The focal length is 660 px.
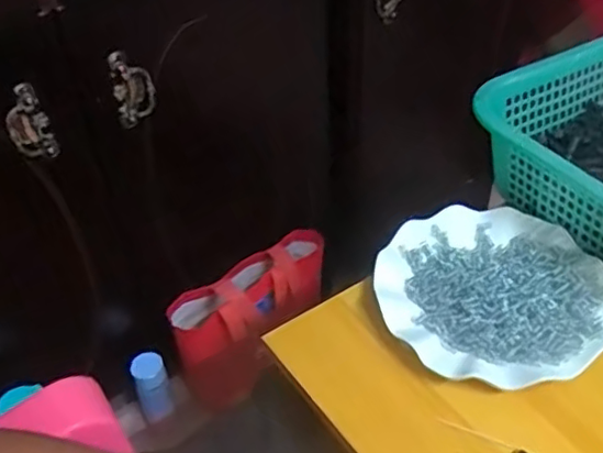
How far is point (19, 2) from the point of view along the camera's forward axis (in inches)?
23.94

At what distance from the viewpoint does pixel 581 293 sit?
50.7cm

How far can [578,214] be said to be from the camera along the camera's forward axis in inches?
21.30

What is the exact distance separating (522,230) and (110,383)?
0.66 meters

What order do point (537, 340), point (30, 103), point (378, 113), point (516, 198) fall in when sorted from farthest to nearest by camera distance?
point (378, 113) > point (30, 103) > point (516, 198) > point (537, 340)

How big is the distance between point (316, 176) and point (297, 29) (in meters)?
0.25

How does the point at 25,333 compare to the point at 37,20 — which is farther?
the point at 25,333

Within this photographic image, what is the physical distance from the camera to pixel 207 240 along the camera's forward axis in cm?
95.7

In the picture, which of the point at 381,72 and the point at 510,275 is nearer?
the point at 510,275

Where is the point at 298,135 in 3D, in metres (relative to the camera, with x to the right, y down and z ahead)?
(-0.004, -0.127, 0.933)

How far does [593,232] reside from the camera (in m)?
0.53

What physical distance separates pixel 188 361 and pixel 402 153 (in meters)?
0.46

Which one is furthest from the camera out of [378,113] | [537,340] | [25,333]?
[378,113]

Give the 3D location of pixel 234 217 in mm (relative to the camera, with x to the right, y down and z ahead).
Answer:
(-96, -13, 958)

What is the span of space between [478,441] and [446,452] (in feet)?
0.08

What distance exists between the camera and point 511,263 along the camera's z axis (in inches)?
21.33

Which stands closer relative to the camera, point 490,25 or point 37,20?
point 37,20

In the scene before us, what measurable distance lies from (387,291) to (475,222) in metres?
0.12

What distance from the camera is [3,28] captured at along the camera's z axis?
620mm

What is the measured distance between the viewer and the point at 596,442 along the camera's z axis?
443mm

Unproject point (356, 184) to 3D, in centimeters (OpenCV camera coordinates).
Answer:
(8.7, -6.7, 105.0)

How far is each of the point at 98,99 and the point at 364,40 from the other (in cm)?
35.5

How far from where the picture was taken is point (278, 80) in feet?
2.78
